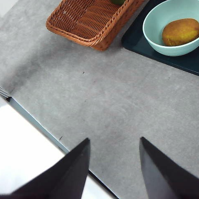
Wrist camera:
> Estimate depth: the bowl @ 156,29. Measure in cm. A rough figure will do. Number only.
38
> Find the distance between the golden oval fruit @ 183,32 and the camera. Measure in cm. A rough figure will do. Number only.
33
> I want to know how far the basket @ 90,20 is from the camera. Measure in cm. A rough figure will do. Number only.
50
> At what distance from the camera does the surface at 74,60 appear (cm)? A rough figure will do. Number only.
48
